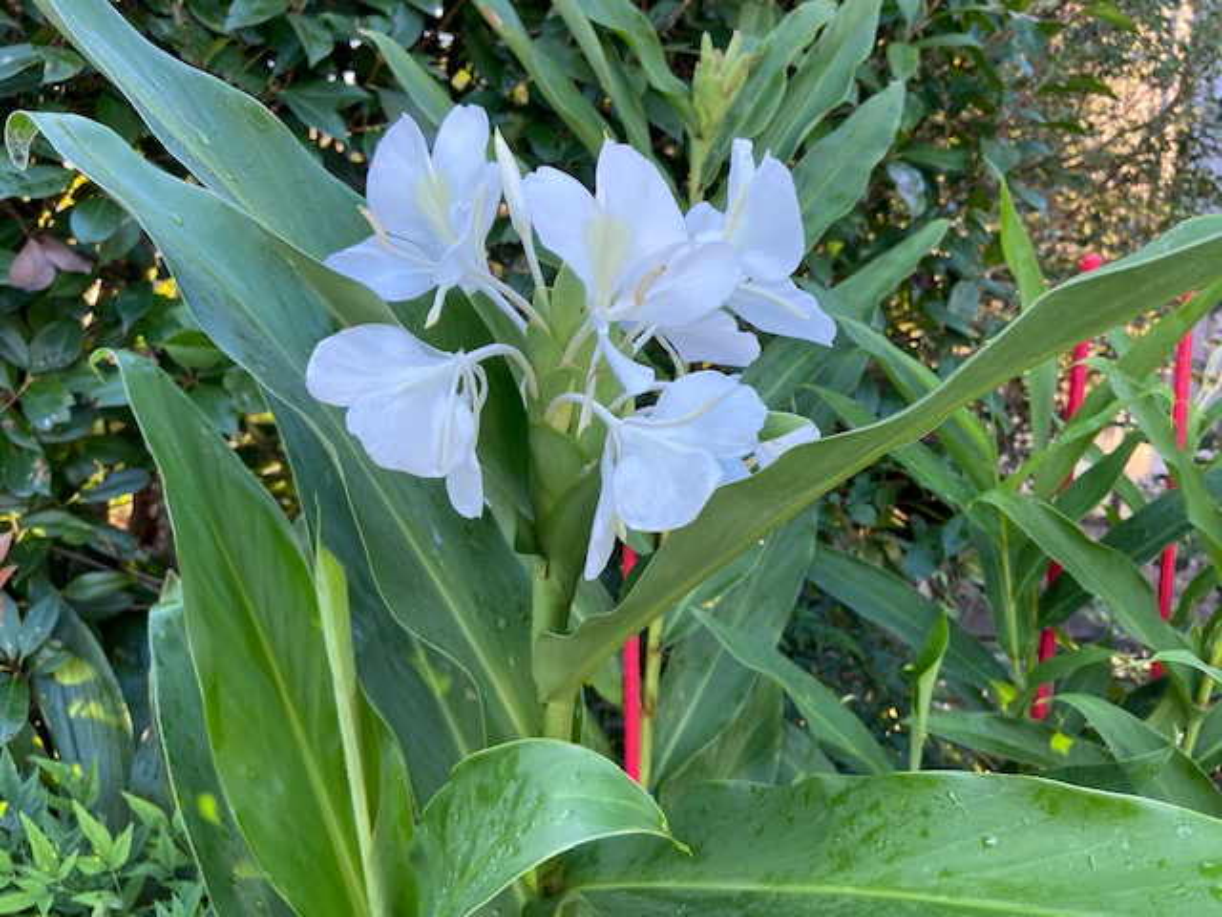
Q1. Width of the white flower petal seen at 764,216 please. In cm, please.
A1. 3.2 centimeters

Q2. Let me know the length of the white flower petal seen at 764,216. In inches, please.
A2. 2.2 inches

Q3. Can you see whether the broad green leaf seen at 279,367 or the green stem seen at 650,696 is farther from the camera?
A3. The green stem

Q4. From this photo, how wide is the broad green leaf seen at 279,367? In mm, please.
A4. 76 millimeters

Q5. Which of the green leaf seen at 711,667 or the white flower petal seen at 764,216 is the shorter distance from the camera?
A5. The white flower petal

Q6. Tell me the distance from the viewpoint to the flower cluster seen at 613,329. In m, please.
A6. 0.643 meters

